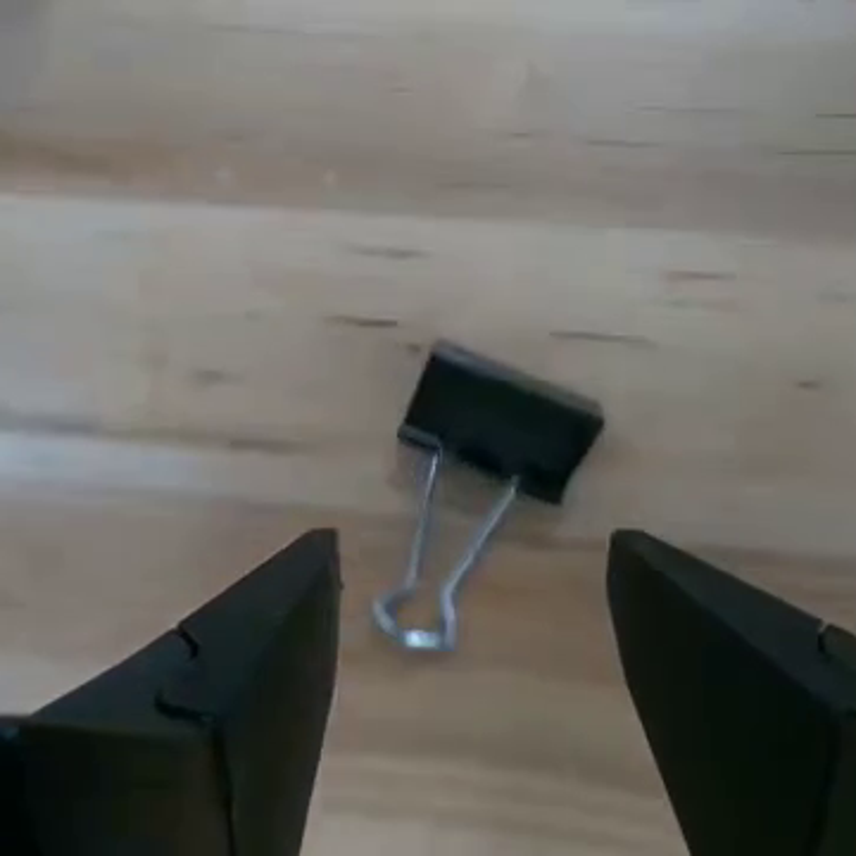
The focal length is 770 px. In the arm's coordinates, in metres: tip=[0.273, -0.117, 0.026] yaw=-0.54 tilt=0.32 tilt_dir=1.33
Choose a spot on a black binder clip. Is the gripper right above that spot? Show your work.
Black binder clip: at (498, 424)
Going straight down, the gripper lands at: (485, 514)
Error right in the picture ≈ 0.002 m
Error up in the picture ≈ 0.018 m
Picture right, in the arm's axes = (cos(yaw), sin(yaw)) = (cos(-0.54), sin(-0.54)) = (0.858, -0.514)
Picture up, in the arm's axes = (-sin(yaw), cos(yaw)) = (0.514, 0.858)
Move = error right · picture right + error up · picture up = 0.002 · (0.858, -0.514) + 0.018 · (0.514, 0.858) = (0.011, 0.014) m
Target = tip + move = (0.273, -0.117) + (0.011, 0.014) = (0.284, -0.103) m
Length of the move = √(0.011² + 0.014²) = 0.018 m
Lined up (within 0.02 m)? 0.018 < 0.02, so yes
